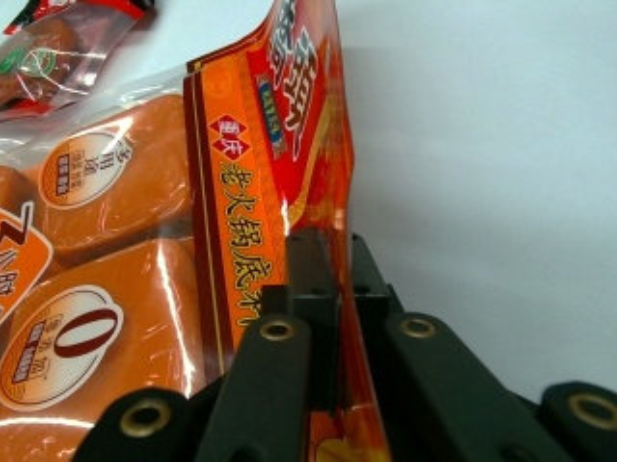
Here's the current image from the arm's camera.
Operator: What is the true 3D distance from the spot at pixel (180, 104) to the spot at pixel (211, 108)?
Robot: 0.5 inches
Operator: At what distance from the camera does the spot at pixel (47, 322) appear?
Robot: 4.4 inches
Operator: What's the z-distance of the spot at pixel (369, 170) from the camera?
Robot: 5.5 inches
Operator: I want to know how far the spot at pixel (369, 170) is from the spot at pixel (12, 283).
Robot: 4.7 inches
Operator: does the spot at pixel (508, 366) sit closer to the lens than the spot at pixel (211, 108) does
Return a boolean.
Robot: true
Operator: The spot at pixel (47, 322) and the spot at pixel (508, 366): distance?
Robot: 4.7 inches
